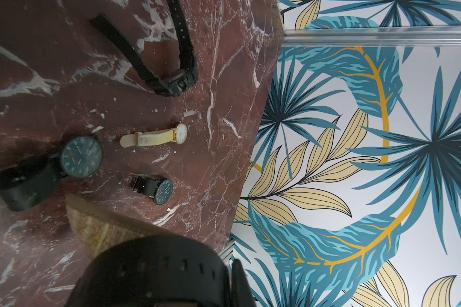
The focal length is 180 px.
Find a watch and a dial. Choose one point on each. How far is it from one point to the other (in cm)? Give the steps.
Watch: at (155, 188), depth ~ 27.5 cm
Dial: at (81, 154), depth ~ 17.9 cm
Difference across the image ~ 5.7 cm
Depth difference = 27.5 - 17.9 = 9.6 cm
Total distance = sqrt(difference across the image**2 + depth difference**2) = sqrt(5.7**2 + 9.6**2) = 11.2 cm
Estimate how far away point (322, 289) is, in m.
0.582
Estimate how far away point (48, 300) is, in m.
0.200
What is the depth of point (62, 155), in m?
0.163
